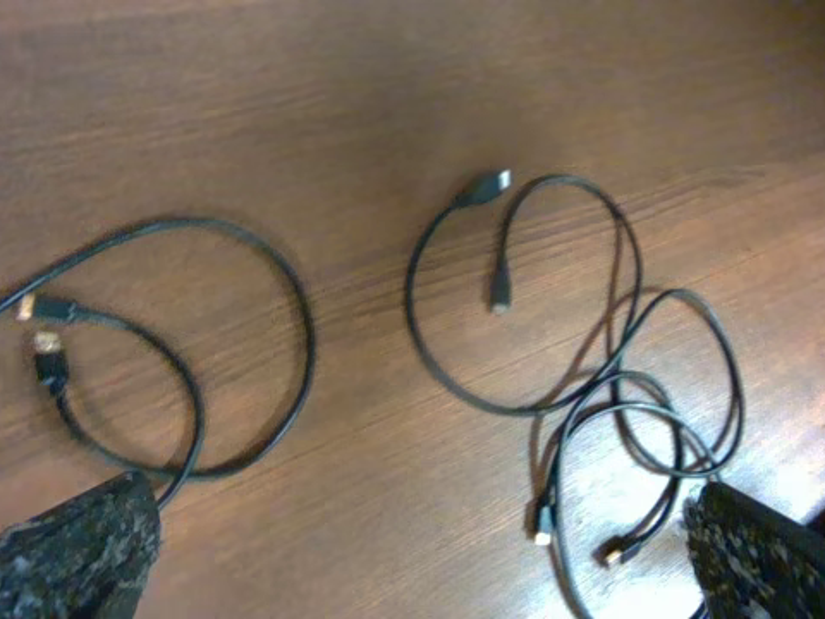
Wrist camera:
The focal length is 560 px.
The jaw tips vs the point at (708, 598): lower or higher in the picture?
higher
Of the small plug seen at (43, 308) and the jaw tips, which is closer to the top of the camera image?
the small plug seen at (43, 308)
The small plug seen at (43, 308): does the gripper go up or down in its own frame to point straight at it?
down
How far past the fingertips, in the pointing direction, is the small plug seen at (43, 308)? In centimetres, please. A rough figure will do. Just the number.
22
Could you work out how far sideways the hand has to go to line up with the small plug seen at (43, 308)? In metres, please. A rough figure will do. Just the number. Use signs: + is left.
+0.23
